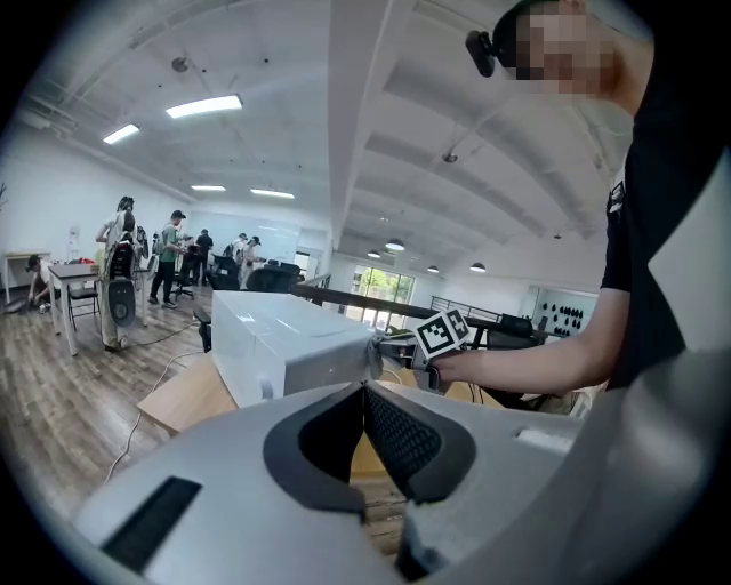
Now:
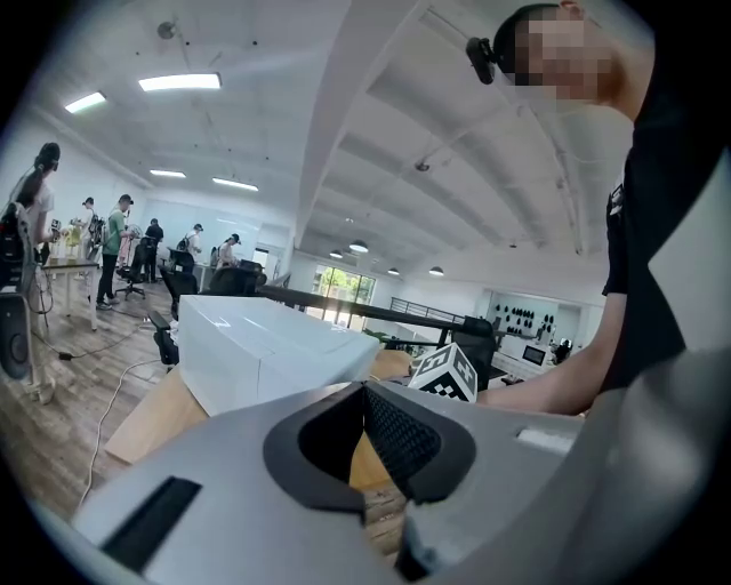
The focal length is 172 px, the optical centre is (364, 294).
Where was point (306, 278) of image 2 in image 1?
[346, 278]
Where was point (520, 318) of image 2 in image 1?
[568, 317]
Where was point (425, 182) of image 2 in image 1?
[457, 173]
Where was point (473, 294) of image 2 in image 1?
[518, 291]
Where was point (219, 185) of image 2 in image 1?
[257, 195]
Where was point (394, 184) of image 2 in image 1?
[426, 179]
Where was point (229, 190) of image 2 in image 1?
[267, 199]
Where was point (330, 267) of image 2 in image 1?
[369, 268]
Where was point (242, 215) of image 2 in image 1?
[282, 221]
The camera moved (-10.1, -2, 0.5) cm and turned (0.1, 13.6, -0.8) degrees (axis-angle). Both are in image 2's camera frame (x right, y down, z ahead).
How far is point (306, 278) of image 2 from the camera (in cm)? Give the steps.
In image 1: (346, 278)
Lens distortion: small
With the camera's turn undone = (346, 278) rotated by (-0.1, -13.6, 0.8) degrees = (303, 277)
Shift in x = 303 − 306 = -3 px, too small to triangulate
Depth by eye ≈ 607.0 cm
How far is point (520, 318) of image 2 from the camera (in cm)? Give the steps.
In image 1: (568, 317)
Lens distortion: too large to triangulate
Depth by eye ≈ 475.3 cm
